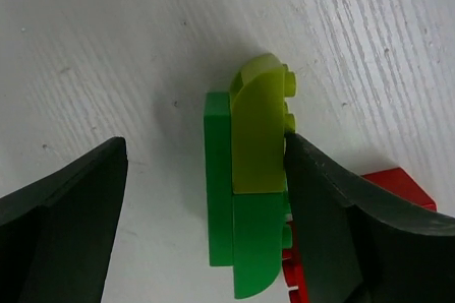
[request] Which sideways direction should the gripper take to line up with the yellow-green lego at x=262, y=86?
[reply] right
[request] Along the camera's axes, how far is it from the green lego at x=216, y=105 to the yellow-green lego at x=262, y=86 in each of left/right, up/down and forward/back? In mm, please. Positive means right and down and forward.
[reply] 16, -7, -15
